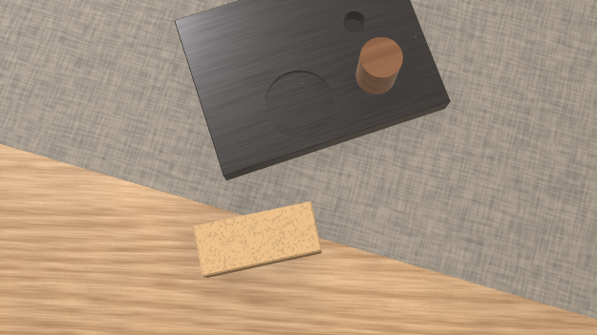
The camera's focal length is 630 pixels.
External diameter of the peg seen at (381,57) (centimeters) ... 2.1
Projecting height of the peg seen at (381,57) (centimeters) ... 2.8
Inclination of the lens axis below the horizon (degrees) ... 79
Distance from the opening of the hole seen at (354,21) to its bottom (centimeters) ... 1.0
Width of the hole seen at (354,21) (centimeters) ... 1.3
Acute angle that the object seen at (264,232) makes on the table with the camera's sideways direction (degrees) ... 12
